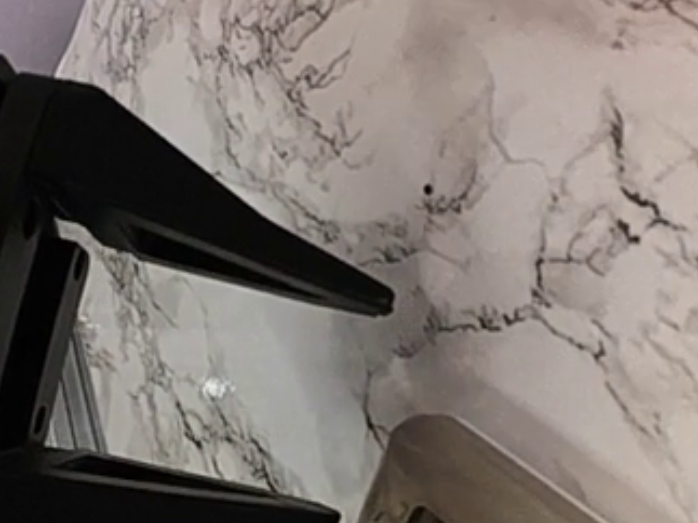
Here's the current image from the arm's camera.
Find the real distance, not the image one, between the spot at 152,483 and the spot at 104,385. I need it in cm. 24.4 cm.
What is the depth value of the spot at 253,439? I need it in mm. 236 mm.
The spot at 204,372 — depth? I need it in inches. 10.7 in.
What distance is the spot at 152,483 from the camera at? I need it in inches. 5.2 in.
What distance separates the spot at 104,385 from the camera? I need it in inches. 14.2 in.
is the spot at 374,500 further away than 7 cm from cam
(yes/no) Yes.
